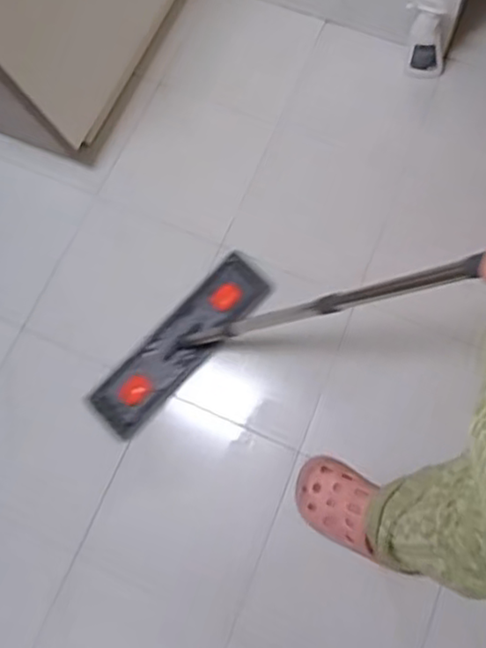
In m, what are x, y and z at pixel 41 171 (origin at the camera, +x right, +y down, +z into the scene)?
(-0.450, -0.359, 1.469)

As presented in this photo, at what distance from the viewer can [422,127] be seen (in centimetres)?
142.0

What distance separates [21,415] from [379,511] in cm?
68.7

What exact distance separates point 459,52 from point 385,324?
66.7 centimetres

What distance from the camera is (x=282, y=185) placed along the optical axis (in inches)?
55.55

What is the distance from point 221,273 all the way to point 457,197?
22.07 inches

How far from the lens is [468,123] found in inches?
55.39

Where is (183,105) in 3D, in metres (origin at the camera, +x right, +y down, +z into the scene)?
(-0.140, -0.522, 1.465)

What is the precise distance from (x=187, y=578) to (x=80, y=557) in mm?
203

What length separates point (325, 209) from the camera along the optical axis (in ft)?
4.638

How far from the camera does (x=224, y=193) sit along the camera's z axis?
1446 millimetres

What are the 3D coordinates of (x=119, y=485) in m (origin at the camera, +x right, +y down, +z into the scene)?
(-0.233, 0.286, 1.427)

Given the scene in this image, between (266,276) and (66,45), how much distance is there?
644 mm

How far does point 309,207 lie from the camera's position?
141.1cm

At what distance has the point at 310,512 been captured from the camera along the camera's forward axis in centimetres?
125.8

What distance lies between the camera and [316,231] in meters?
1.398

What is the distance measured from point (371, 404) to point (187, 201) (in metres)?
0.581

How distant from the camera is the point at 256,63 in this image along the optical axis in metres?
1.456
